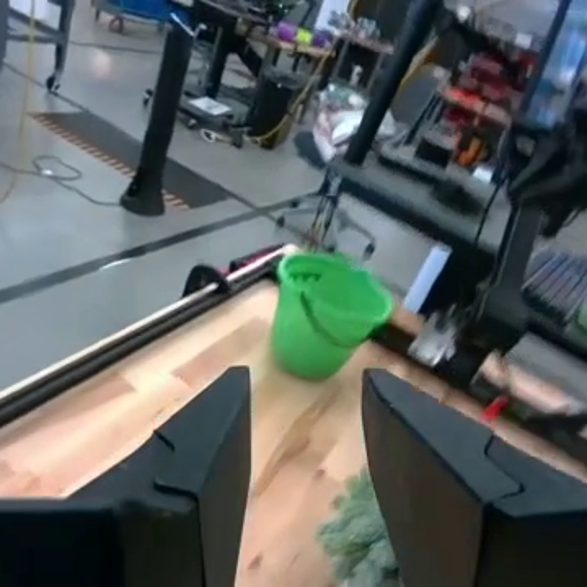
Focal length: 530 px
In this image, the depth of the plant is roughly 42.9 centimetres.
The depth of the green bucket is 69.7 centimetres.
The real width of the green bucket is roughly 14.2 centimetres.
